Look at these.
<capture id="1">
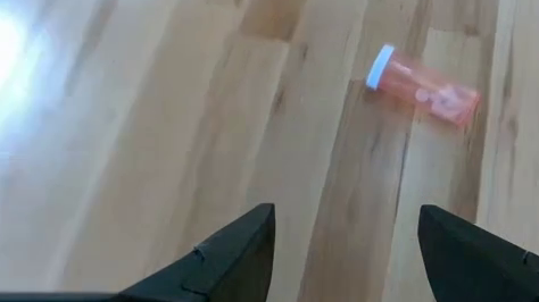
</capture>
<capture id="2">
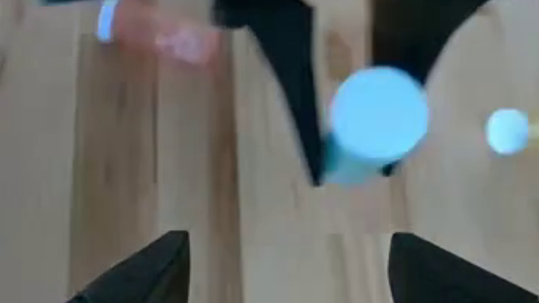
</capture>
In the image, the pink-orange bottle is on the left.
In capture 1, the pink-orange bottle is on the right.
